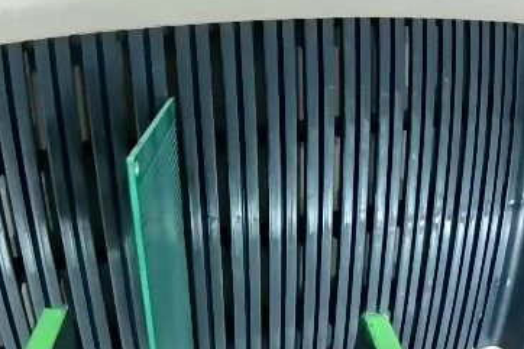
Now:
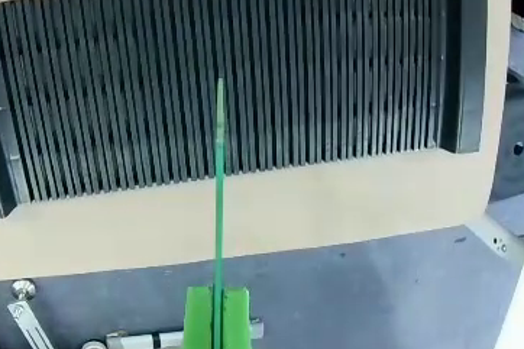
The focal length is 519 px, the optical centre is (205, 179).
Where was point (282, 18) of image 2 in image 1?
[213, 134]
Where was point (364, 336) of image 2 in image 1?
out of view
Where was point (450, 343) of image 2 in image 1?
out of view
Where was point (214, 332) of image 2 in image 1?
moved
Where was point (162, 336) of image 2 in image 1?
out of view
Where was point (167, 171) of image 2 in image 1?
out of view
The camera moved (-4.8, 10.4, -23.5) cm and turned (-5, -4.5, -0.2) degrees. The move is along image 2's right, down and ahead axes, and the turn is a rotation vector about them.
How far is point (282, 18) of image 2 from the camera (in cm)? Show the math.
Match in image 1: (213, 134)
Lens distortion: too large to triangulate
Depth by eye ≈ 42.2 cm
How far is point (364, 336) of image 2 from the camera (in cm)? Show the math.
Match in image 1: out of view, so can't triangulate
Depth by eye ≈ 181.5 cm
